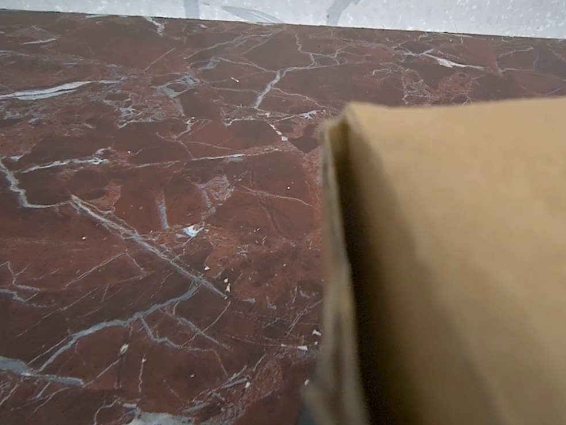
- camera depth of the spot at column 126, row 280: 0.259m
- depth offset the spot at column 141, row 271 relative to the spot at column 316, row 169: -0.066m
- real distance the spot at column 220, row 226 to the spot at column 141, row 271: 0.055m
